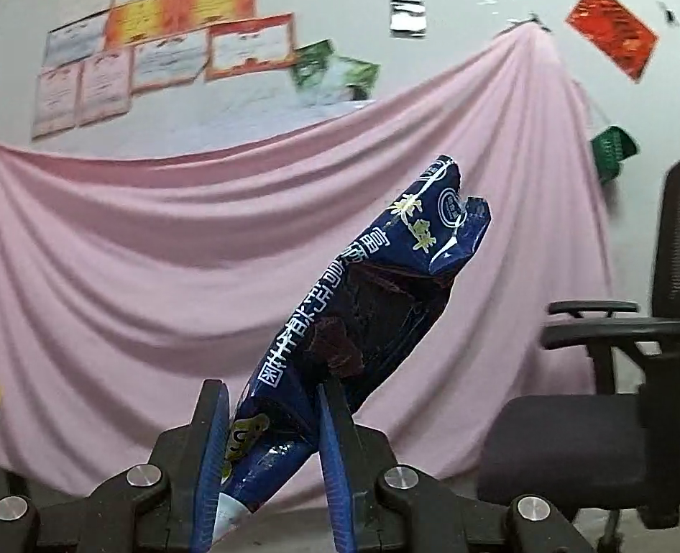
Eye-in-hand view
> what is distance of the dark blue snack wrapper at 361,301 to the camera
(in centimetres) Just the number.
10.9
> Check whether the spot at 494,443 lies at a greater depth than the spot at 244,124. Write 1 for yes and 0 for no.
0
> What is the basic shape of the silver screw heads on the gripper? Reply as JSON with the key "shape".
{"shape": "round"}
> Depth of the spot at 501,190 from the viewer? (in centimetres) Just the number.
106.2
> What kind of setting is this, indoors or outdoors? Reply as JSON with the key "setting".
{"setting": "indoors"}
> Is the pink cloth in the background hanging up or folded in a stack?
Hanging up
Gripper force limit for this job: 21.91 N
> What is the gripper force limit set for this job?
21.91 N
